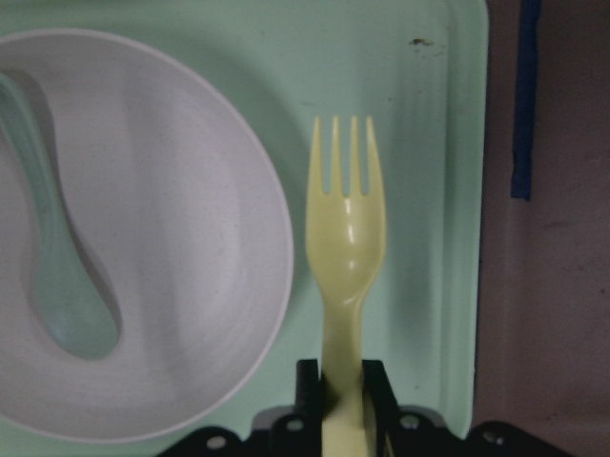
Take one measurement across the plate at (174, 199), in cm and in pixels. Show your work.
True size ≈ 19.5 cm
Edges: (146, 45), (146, 437)
Size in pixels = 437 - 45 = 392 px
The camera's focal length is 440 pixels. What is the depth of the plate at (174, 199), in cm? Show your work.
Distance from the camera = focal length * true size / size in pixels = 440 * 19.5 / 392 = 21.9 cm
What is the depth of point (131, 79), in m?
0.20
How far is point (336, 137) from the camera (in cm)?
16.7
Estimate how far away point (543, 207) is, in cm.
22.9
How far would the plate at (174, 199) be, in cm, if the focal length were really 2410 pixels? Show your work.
Distance from the camera = focal length * true size / size in pixels = 2410 * 19.5 / 392 = 119.9 cm
